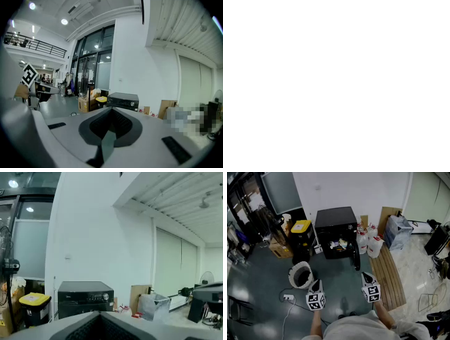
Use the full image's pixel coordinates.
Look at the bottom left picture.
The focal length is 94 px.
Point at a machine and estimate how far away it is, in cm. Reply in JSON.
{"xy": [84, 297], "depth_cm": 90.1}
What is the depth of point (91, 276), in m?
1.701
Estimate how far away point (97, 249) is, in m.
1.721
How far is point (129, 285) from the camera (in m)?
1.936
